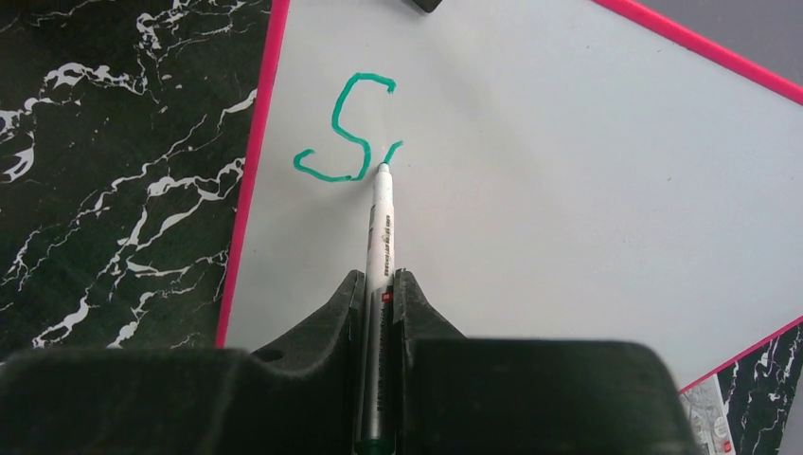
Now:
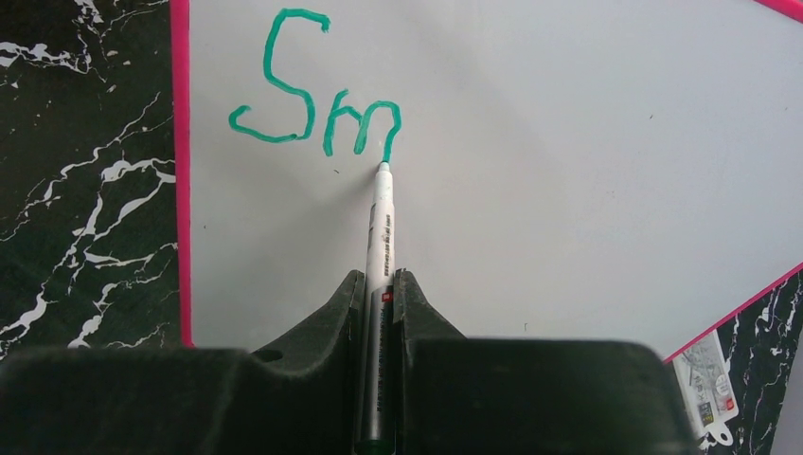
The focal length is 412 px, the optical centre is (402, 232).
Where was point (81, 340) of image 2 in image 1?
[118, 344]
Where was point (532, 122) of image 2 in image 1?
[562, 177]
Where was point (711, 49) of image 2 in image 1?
[726, 125]
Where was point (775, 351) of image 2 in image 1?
[773, 396]
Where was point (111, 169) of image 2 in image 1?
[157, 184]
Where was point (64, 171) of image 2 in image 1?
[115, 183]
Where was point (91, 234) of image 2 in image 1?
[134, 244]
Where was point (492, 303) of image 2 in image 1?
[507, 335]
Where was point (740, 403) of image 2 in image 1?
[737, 446]
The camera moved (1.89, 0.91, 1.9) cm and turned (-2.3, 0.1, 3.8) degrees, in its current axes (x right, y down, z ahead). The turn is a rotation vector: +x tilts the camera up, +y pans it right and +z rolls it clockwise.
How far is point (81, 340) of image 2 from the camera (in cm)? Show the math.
In image 1: (118, 344)
Lens distortion: small
Without the rotation = (118, 344) rotated by (2.3, -0.1, -3.8) degrees = (127, 345)
Disparity in x = 127 - 81 = 46 px
Pixels from centre = 127 - 402 = -275 px
Depth = (focal length · move right - pixels from centre · move ahead) / disparity = (412 · 1.89 - (-275) · 1.9) / 46 = (778.68 - (-522.5)) / 46 = 1301.18 / 46 = 28.3 cm
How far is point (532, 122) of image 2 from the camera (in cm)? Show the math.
In image 1: (562, 177)
Lens distortion: small
Without the rotation = (562, 177) rotated by (2.3, -0.1, -3.8) degrees = (558, 150)
Disparity in y = 150 - 122 = 28 px
Pixels from centre = 150 - 232 = -82 px
Depth = (focal length · move down - pixels from centre · move ahead) / disparity = (412 · 0.91 - (-82) · 1.9) / 28 = (374.92 - (-155.8)) / 28 = 530.72 / 28 = 19.0 cm
